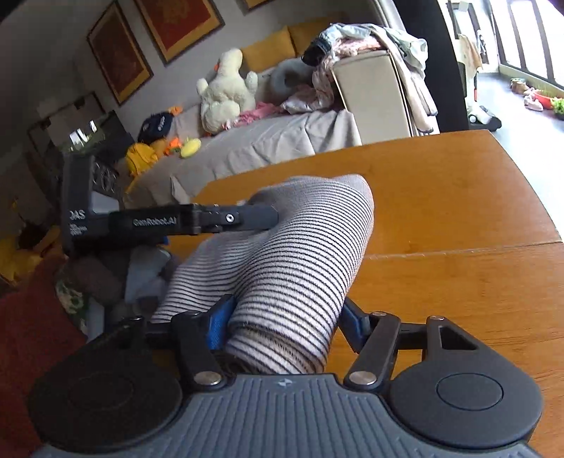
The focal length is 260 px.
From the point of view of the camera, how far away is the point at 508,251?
15.7cm

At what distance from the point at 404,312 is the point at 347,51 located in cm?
99.6

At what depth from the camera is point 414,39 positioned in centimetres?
80.6

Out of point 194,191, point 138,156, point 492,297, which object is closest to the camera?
point 492,297

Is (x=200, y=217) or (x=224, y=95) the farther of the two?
(x=224, y=95)

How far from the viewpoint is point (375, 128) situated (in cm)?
91.2

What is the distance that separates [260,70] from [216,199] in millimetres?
1478

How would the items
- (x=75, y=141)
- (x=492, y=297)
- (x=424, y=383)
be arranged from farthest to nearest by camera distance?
(x=75, y=141), (x=492, y=297), (x=424, y=383)

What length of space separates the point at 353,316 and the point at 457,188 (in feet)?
0.742

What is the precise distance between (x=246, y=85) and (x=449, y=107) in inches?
47.62

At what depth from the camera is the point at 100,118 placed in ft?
7.328

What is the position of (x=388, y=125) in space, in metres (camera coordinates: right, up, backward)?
(0.393, 0.440, -0.886)

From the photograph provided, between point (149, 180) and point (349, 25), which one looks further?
point (149, 180)

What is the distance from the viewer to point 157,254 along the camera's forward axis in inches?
8.36

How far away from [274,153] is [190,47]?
1.474 m

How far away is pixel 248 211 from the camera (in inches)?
7.17

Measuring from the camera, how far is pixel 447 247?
0.192 meters

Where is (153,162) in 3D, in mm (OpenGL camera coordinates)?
(-1067, 628, -1868)

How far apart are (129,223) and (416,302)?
0.213 metres

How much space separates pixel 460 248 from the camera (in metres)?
0.184

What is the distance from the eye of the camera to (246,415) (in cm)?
4.3

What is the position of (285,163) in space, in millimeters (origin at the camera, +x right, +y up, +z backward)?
(0, 144, -479)

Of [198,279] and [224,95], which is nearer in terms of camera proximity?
[198,279]
